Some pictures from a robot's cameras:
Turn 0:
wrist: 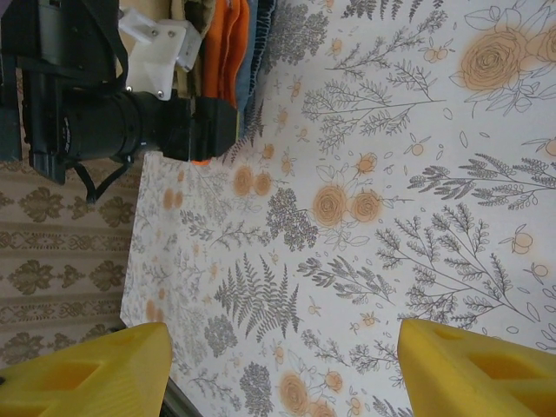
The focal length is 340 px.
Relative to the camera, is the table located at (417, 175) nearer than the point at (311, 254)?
yes

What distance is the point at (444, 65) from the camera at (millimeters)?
262 millimetres

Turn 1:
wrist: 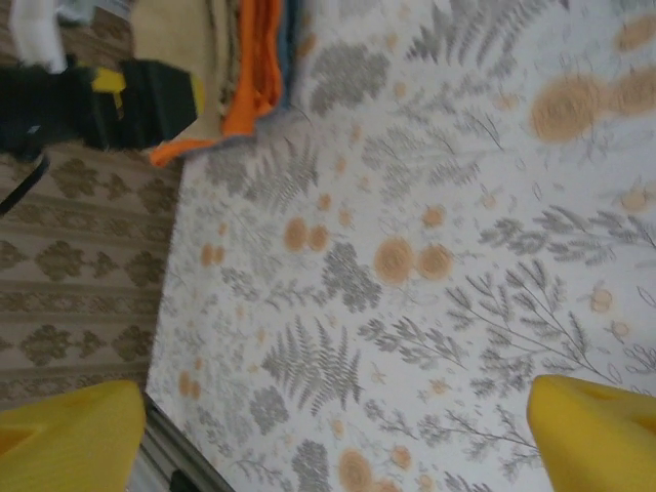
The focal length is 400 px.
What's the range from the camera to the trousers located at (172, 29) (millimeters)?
593 millimetres

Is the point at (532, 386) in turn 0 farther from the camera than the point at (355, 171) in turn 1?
no

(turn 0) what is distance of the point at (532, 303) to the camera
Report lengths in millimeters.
207 millimetres

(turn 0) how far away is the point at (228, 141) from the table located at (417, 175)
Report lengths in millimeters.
196 millimetres

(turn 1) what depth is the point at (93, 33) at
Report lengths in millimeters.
672 millimetres

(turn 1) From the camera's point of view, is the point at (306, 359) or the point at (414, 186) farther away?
the point at (306, 359)

